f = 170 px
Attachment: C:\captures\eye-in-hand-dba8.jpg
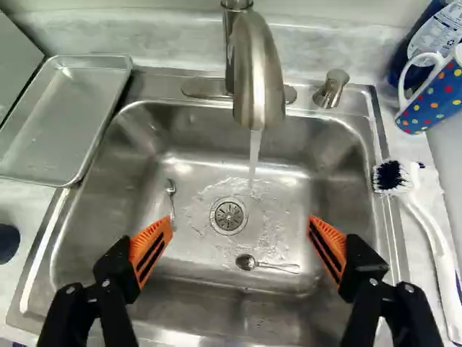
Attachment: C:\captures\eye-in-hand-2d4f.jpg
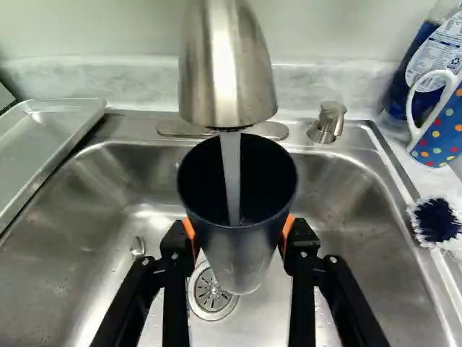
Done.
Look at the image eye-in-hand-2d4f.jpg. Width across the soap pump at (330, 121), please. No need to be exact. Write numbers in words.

Forty-six millimetres.

